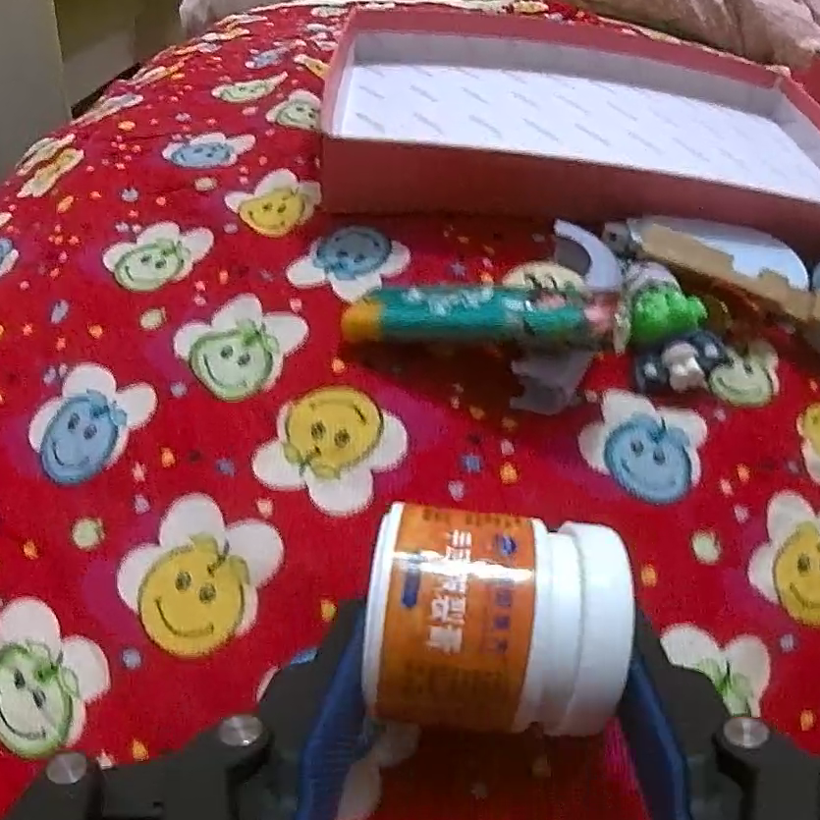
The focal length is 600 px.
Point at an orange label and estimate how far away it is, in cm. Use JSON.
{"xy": [492, 620], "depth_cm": 8.9}
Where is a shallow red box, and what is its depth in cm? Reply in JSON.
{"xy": [609, 184], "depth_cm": 19.6}
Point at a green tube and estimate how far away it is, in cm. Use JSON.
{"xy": [481, 311], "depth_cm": 15.7}
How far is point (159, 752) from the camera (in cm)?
10.6
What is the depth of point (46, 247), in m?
0.18
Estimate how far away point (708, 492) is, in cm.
16.1
